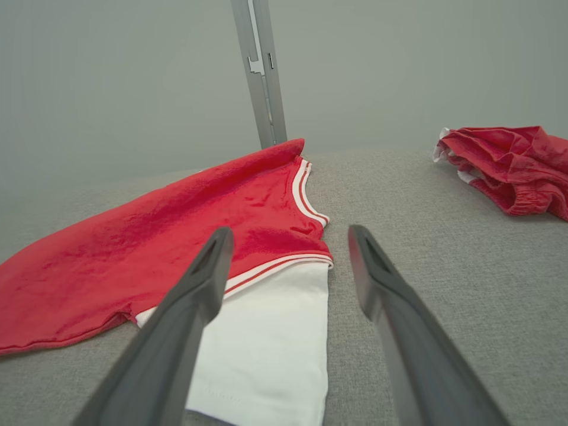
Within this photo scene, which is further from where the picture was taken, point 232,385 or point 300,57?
point 300,57

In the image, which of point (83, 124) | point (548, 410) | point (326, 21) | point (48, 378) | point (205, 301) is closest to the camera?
point (205, 301)

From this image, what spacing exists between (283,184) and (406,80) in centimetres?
53.9

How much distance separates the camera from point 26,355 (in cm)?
22.5

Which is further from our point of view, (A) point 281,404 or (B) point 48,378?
(B) point 48,378

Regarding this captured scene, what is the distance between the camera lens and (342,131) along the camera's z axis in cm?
78.7

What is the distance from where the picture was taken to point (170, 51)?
682 mm

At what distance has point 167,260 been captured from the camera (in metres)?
0.282

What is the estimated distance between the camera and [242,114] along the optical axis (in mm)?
760

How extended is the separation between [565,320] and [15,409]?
38.4 centimetres

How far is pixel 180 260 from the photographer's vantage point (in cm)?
27.9

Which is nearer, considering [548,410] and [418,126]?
[548,410]

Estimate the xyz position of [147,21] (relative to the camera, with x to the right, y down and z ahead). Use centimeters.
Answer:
(-31.4, -43.9, 65.1)

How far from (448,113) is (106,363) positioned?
2.821ft

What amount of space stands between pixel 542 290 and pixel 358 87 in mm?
633

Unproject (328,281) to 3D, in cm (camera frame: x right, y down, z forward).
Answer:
(3.7, 5.7, 24.0)

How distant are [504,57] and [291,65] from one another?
1.664 feet

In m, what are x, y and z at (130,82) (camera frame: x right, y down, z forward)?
(-0.385, -0.328, 0.718)

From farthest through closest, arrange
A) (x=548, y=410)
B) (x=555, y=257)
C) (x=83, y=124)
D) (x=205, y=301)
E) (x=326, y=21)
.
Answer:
(x=83, y=124), (x=326, y=21), (x=555, y=257), (x=548, y=410), (x=205, y=301)

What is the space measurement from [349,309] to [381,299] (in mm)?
150

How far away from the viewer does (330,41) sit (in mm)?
673

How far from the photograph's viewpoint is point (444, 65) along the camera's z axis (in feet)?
2.279

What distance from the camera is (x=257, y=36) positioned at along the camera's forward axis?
670mm
